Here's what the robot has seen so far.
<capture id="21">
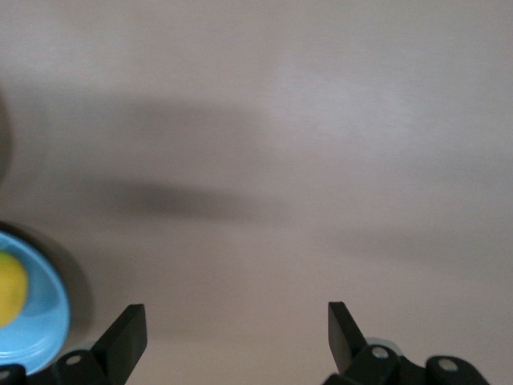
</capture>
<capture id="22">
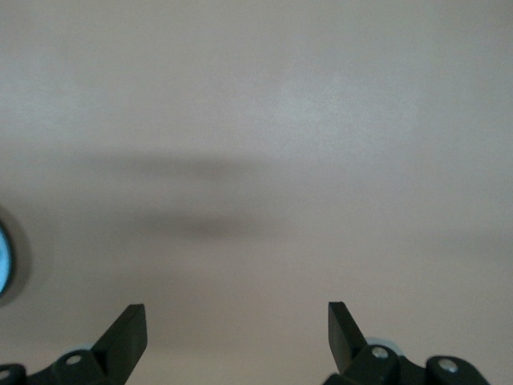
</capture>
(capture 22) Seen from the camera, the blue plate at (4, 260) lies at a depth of 47.2 cm.
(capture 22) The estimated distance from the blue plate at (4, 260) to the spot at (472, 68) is 74.0 cm.
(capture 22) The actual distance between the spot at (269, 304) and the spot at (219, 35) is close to 40.8 cm.
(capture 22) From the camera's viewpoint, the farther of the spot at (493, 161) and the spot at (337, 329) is the spot at (493, 161).
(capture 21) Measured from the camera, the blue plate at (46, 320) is 36.4 cm away.
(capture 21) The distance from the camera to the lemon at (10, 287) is 32.0 cm.
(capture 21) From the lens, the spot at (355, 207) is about 34.9 cm away.
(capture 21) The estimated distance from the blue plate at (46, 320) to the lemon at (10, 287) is 7.0 cm.
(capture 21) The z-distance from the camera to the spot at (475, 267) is 37.2 cm.
